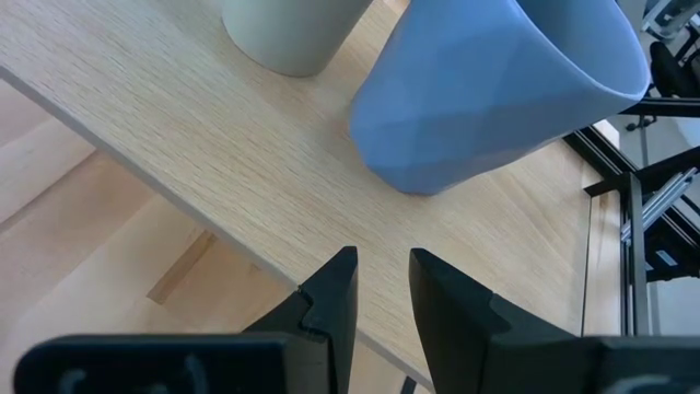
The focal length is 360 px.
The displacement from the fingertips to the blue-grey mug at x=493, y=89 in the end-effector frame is 1 inch right, 2 inches up and 1 inch forward.
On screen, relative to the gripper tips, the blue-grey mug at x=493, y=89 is higher.
